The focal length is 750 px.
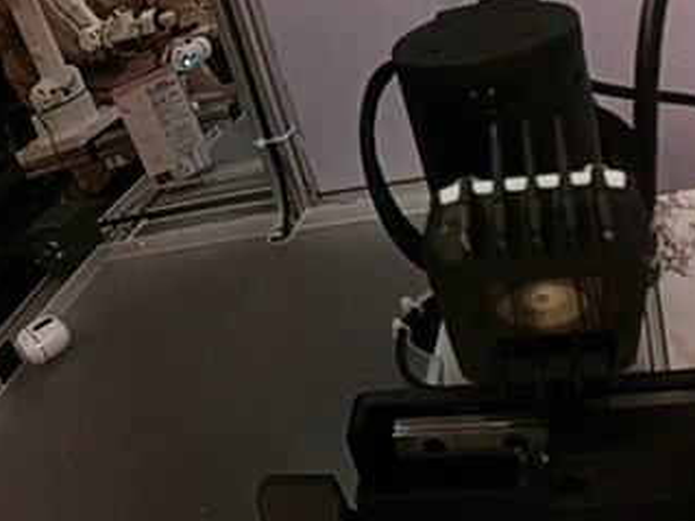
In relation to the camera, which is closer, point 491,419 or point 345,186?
point 491,419

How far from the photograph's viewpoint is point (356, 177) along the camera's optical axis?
71.2 cm

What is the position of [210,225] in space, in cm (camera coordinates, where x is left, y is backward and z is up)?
(13.8, -75.1, 3.5)

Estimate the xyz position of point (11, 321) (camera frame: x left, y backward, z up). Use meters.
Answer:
(0.342, -0.714, -0.057)

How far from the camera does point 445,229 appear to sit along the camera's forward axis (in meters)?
0.12

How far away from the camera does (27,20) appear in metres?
1.02

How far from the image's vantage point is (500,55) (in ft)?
0.63

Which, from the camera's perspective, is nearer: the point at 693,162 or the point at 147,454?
the point at 147,454

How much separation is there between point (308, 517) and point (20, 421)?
456mm

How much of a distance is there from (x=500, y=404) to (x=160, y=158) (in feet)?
2.52

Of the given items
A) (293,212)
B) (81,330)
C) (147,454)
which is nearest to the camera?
(147,454)

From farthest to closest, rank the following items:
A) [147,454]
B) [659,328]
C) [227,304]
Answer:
[227,304] → [147,454] → [659,328]

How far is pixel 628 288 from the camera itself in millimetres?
120

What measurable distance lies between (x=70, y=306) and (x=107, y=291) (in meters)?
0.04

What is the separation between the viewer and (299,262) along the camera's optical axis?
2.044 ft

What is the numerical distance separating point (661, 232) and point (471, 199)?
1.455 feet

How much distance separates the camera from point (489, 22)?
0.712ft

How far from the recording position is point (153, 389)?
1.726ft

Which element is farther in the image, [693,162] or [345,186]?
[345,186]

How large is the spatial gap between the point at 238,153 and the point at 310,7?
309mm

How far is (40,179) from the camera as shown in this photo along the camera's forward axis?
4.016 ft

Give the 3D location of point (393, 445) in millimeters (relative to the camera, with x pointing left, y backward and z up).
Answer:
(-11, -186, -47)

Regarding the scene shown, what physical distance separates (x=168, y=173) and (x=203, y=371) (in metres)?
0.43
